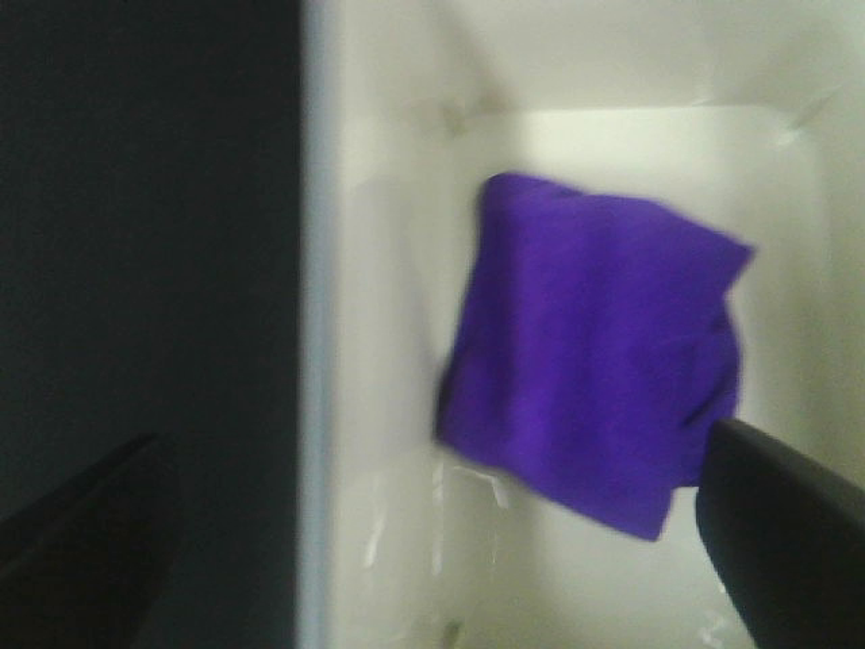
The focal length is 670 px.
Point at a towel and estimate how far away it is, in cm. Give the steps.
Location: (595, 407)
Endpoints: (457, 330), (738, 389)
Size in pixels = √((738 - 457)² + (389 - 330)²) = 287 px
Physical size ≈ 14.9 cm
Depth = focal length × physical size / size in pixels = 670 × 14.9 / 287 = 34.8 cm
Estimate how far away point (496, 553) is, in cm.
37.2
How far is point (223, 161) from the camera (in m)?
0.436
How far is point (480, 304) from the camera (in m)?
0.373
